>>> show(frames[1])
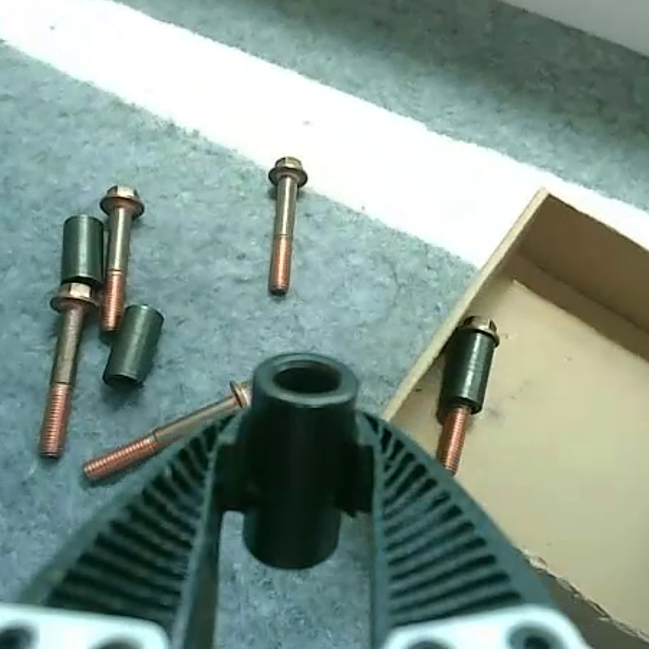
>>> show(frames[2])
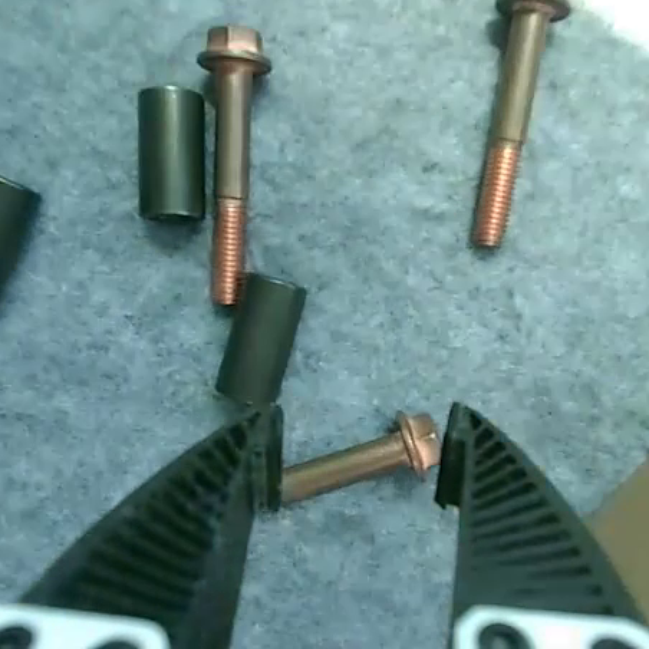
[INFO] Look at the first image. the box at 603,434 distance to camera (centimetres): 30
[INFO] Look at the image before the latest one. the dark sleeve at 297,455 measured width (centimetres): 2
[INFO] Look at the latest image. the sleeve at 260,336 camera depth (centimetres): 17
